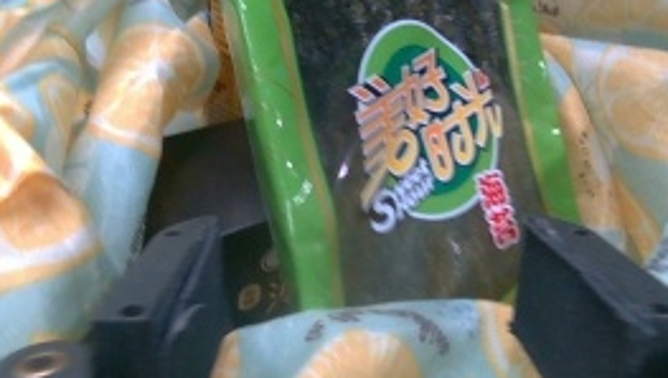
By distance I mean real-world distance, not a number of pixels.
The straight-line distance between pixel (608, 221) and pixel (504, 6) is 7.1 centimeters.
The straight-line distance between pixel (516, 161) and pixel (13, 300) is 12.7 centimeters.
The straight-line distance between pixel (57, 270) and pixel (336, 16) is 8.8 centimeters.
